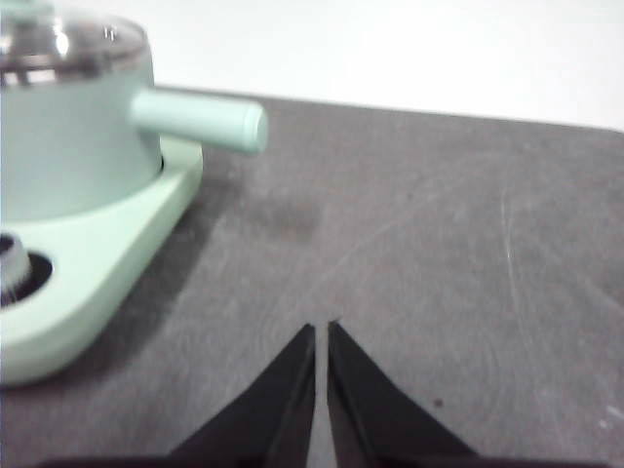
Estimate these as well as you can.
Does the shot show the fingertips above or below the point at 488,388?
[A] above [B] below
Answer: A
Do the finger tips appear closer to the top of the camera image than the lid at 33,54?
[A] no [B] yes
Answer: A
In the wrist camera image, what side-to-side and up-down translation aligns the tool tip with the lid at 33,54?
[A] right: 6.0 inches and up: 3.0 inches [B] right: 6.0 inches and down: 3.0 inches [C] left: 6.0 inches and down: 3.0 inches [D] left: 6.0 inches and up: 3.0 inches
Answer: D
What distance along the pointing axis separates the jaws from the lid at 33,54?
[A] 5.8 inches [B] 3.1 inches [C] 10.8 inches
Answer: A
